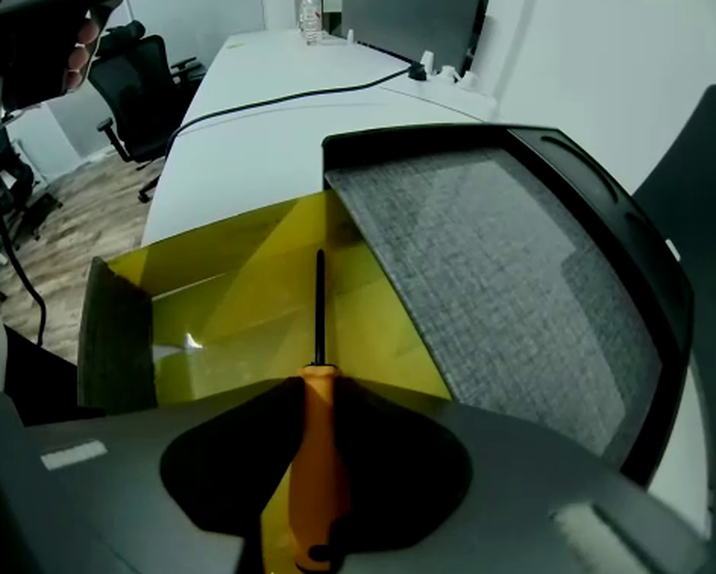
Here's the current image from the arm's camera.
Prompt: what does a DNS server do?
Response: Translates domain names into IP addresses.

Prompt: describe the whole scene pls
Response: A gripper with dark fingers is holding an orange-handled screwdriver above an open yellow container. A grey fabric-textured tray with a black rim sits beside it on a long white desk. Behind are a black cable, a clear bottle, a dark office chair and part of someone's hand.

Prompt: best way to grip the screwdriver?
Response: By the handle, keeping the tip clear.

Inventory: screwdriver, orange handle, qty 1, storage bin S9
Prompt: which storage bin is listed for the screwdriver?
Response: S9

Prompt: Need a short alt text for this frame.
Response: A gripper holds a screwdriver with an orange handle over a yellow bin on a white desk.

Prompt: Is the open yellow container at pixel (x=240, y=292) more remote from the camera than the screwdriver at pixel (x=314, y=460)? Return a boolean.
Response: True

